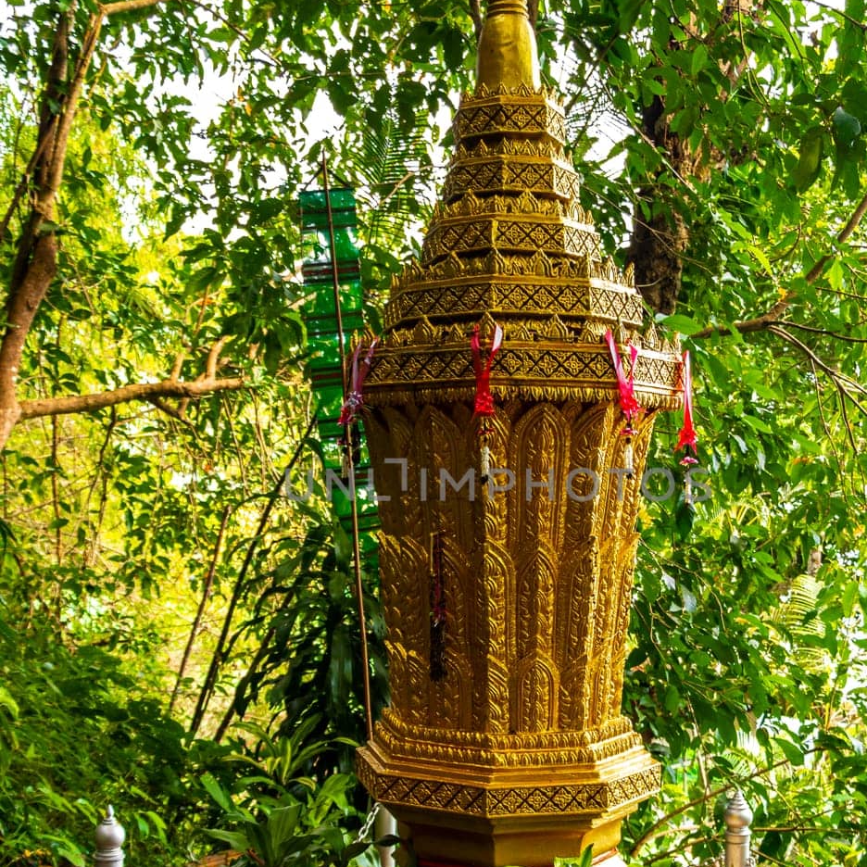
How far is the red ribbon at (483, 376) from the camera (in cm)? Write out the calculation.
Endpoints: (496, 324), (485, 417)
Actual size ≈ 21.7 cm
Size in the image = √((496 − 485)² + (417 − 324)²) = 94 px
Focal length ≈ 1070 px
Distance from the camera = focal length × actual size / size in the image = 1070 × 21.7 / 94 = 247.0 cm
